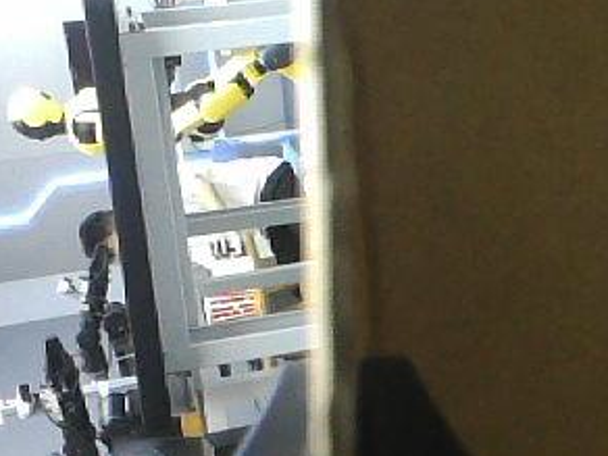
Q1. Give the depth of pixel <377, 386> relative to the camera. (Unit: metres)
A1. It's about 0.11m away.

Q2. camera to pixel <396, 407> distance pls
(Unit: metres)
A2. The camera is 0.10m from pixel <396, 407>.

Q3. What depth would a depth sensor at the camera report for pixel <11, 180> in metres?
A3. I'd say 4.60m.

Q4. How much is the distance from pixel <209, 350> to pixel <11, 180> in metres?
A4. Just about 3.15m.

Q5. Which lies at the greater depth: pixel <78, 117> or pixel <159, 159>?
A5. Pixel <78, 117>.

